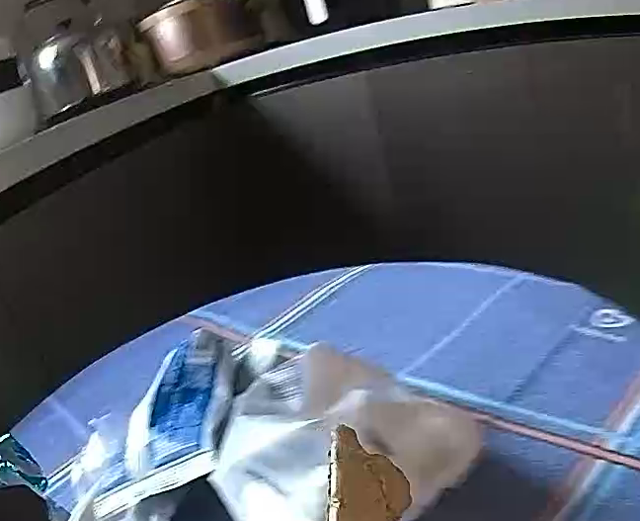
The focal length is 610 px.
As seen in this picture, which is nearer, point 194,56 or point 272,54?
point 272,54

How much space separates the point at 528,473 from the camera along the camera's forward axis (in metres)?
0.274

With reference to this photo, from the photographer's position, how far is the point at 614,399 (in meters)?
0.305

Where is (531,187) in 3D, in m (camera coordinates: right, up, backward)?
(0.392, 0.151, -1.101)

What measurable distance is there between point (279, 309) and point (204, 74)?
0.809 m

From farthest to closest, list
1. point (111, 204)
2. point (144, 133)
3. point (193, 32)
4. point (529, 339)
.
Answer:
point (193, 32)
point (144, 133)
point (111, 204)
point (529, 339)

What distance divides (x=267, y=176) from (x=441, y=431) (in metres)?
1.090

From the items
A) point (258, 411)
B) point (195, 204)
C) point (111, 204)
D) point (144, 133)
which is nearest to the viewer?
point (258, 411)

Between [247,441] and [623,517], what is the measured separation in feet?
0.571

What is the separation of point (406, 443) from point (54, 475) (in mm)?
303

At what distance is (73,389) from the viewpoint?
529 millimetres

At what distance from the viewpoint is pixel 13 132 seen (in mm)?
922

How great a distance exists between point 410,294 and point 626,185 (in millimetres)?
743

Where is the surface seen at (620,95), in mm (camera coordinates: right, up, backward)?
(522, 325, -977)

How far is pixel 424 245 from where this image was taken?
4.005 feet

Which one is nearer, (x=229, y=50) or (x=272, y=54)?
(x=272, y=54)

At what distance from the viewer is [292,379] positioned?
0.320 meters

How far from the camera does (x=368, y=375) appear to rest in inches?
12.79

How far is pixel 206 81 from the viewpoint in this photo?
3.974ft

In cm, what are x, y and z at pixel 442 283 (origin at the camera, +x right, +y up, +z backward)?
(10.2, -1.7, -50.1)

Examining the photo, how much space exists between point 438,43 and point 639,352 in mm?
865

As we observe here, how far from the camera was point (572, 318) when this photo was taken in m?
0.393

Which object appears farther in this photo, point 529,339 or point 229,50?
point 229,50
